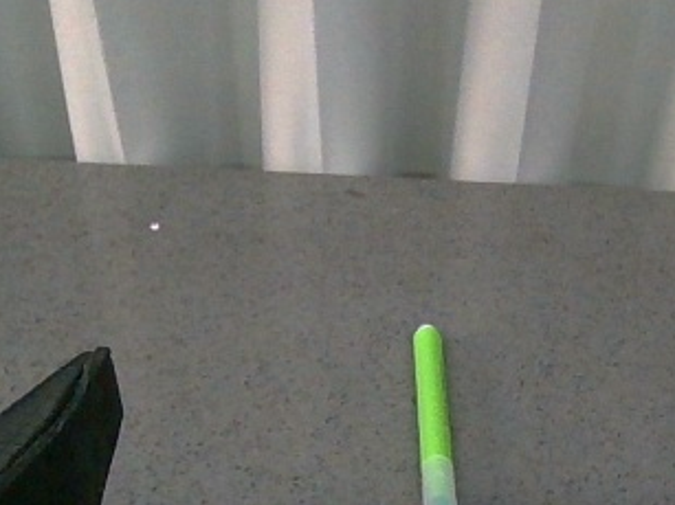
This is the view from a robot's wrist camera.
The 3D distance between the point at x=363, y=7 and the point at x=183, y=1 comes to 14 centimetres.
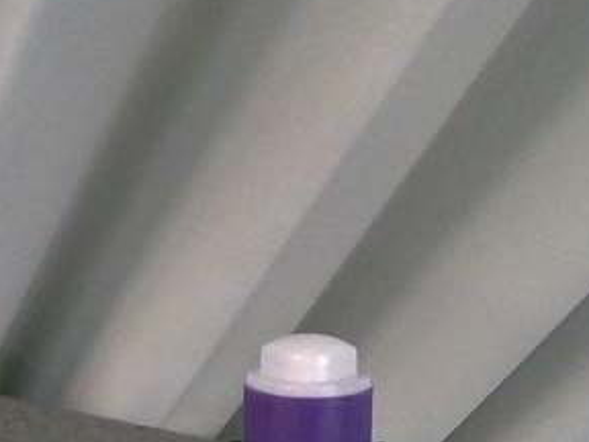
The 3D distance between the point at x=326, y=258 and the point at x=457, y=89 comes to 11 centimetres.
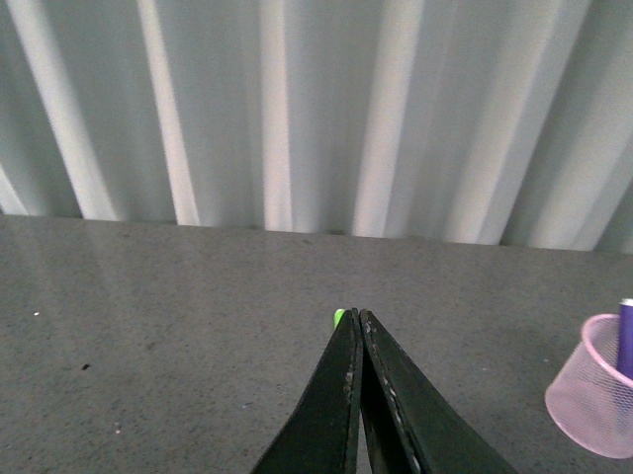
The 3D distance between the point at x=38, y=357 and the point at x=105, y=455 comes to 16 centimetres.
